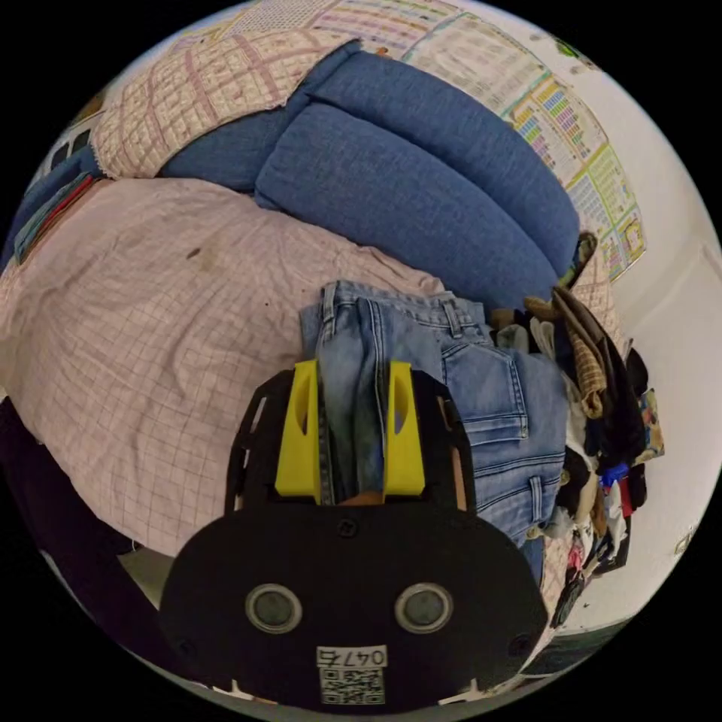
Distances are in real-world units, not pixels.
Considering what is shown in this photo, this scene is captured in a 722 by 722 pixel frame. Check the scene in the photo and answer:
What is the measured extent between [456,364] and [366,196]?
0.470 metres

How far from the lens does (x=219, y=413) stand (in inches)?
9.12

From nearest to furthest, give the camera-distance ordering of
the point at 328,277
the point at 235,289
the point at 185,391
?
1. the point at 185,391
2. the point at 235,289
3. the point at 328,277

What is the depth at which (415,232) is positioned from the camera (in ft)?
1.633

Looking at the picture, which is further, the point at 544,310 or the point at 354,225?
the point at 354,225

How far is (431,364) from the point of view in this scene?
0.245 meters

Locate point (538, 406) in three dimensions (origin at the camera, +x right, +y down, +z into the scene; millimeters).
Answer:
(277, 61, 268)

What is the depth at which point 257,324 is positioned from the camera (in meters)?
0.315

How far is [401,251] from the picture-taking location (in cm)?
54.3

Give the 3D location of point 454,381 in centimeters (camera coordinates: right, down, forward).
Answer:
(12.4, 1.9, 27.6)

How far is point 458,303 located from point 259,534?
43.1 cm

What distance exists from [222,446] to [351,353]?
0.197m

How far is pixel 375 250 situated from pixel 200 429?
58.1 centimetres

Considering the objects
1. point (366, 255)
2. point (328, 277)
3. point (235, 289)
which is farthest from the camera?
point (366, 255)

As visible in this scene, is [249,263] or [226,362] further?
[249,263]

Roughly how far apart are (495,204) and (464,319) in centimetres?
49.6

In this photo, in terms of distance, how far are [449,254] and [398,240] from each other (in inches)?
6.07

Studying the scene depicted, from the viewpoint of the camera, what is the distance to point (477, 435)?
0.259 meters

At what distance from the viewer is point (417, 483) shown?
62 millimetres

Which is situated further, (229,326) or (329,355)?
(229,326)

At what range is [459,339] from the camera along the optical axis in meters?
0.318

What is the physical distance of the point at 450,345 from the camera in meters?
0.305

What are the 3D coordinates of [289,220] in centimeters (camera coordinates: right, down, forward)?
(-21.0, -40.7, 48.2)
